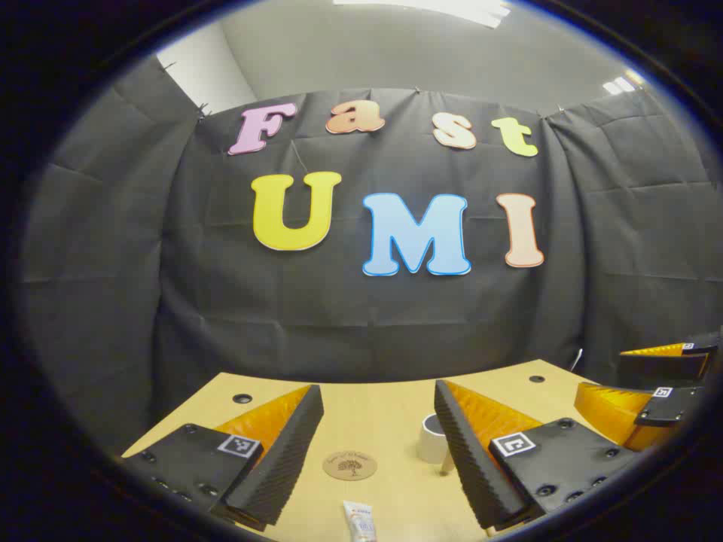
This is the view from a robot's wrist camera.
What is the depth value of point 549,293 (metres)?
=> 0.835
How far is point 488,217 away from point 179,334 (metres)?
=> 1.508
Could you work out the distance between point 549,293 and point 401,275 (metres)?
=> 0.694
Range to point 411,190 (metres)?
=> 0.931
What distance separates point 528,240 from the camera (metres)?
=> 0.861
